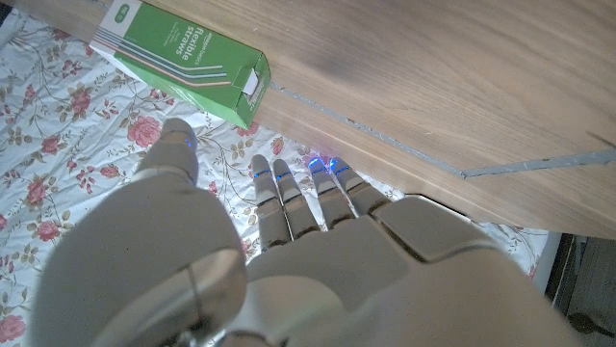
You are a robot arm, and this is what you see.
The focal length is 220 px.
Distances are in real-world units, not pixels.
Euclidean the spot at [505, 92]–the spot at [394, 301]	0.187 metres.
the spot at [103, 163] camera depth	0.564 metres.
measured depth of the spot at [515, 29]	0.120 metres.
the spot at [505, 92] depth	0.159 metres.
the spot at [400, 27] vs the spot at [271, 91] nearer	The spot at [400, 27].
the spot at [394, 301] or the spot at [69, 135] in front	The spot at [394, 301].
